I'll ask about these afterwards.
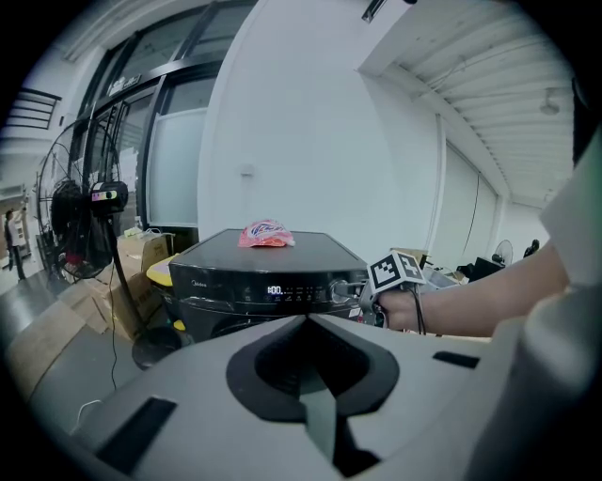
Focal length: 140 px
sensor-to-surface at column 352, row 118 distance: 89.1 centimeters
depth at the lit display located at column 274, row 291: 34.5 centimeters
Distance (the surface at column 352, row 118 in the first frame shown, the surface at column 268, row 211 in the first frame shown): 102.6 centimeters
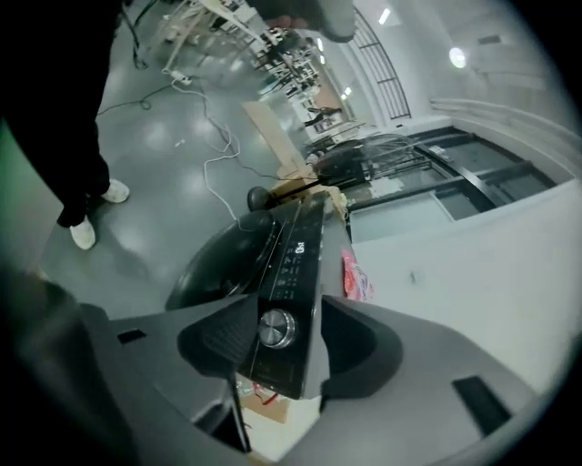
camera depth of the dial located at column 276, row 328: 19.6 centimeters
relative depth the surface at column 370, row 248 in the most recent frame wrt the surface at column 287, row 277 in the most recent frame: 76.8 centimeters
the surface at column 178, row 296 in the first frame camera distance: 32.7 centimeters
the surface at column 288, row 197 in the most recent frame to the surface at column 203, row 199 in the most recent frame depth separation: 58.0 centimeters
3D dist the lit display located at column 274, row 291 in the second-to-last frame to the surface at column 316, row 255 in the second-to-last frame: 19.5 centimeters
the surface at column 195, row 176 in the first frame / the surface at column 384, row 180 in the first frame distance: 175.9 centimeters
